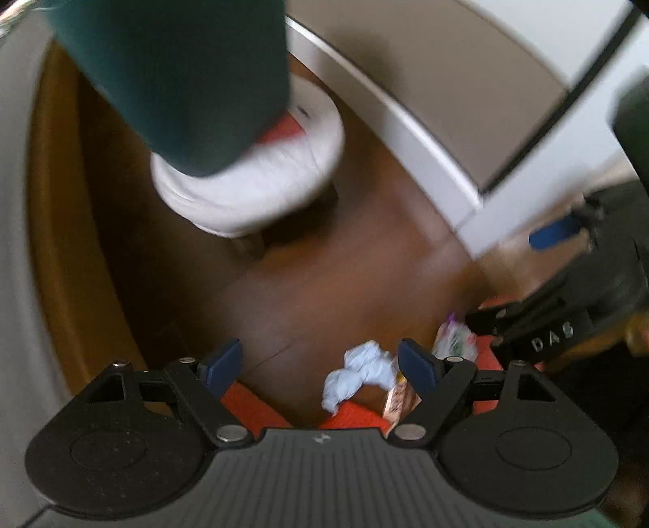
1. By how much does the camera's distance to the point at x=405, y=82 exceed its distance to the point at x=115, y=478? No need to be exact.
approximately 369 millimeters
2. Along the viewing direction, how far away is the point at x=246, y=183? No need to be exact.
approximately 342 millimeters
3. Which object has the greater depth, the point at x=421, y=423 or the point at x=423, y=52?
the point at x=423, y=52
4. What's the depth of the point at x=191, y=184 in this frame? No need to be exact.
approximately 339 millimeters
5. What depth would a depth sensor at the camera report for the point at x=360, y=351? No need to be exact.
approximately 464 millimeters
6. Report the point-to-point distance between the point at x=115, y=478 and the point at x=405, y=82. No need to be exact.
approximately 530 millimeters
